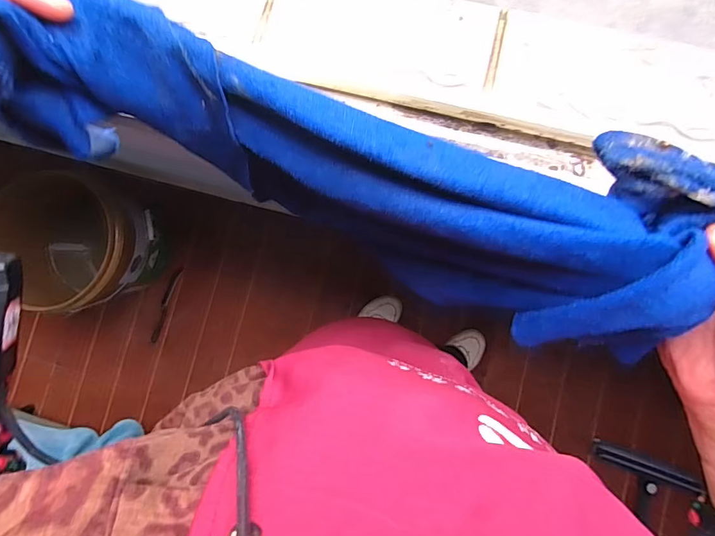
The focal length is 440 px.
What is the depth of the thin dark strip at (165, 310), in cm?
128.4
